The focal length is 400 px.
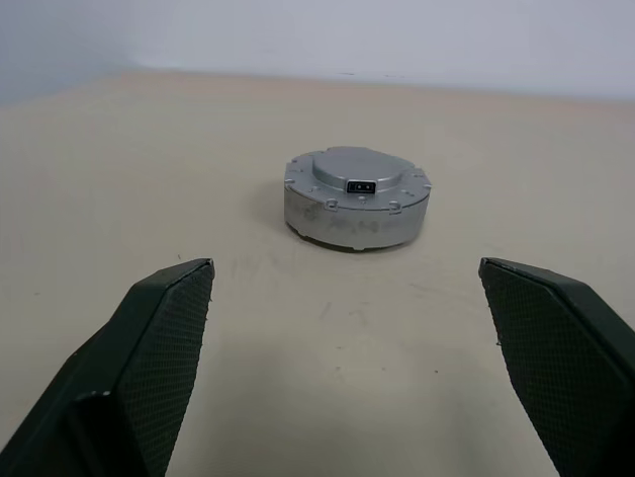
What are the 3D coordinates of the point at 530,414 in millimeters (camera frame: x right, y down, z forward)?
(43, 36, 80)

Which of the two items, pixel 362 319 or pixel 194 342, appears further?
pixel 362 319

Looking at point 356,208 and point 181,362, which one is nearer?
point 181,362

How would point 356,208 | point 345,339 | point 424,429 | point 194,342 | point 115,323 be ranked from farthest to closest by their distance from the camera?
1. point 356,208
2. point 345,339
3. point 424,429
4. point 194,342
5. point 115,323

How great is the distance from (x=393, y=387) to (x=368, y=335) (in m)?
0.029

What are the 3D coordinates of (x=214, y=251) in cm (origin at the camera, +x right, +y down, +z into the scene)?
(-5.4, 0.7, 21.0)

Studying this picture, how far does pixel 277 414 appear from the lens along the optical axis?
0.123m

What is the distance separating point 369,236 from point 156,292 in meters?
0.154

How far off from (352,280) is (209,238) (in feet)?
0.270

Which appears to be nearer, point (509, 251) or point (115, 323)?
point (115, 323)

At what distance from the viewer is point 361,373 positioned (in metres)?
0.148

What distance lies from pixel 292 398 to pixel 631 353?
98mm

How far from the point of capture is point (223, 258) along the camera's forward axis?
0.206 m

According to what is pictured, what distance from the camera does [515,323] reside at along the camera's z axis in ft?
0.283

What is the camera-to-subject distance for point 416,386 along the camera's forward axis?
14.0cm

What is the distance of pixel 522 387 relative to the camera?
0.083m

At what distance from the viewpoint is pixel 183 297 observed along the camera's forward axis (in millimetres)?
81

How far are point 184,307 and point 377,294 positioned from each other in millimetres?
124

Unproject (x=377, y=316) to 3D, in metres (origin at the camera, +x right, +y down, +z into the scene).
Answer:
(0.027, 0.035, 0.177)

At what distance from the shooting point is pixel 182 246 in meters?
0.212

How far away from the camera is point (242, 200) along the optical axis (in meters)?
0.262

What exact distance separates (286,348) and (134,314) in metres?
0.094

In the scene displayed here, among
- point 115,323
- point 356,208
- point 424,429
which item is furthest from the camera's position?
point 356,208
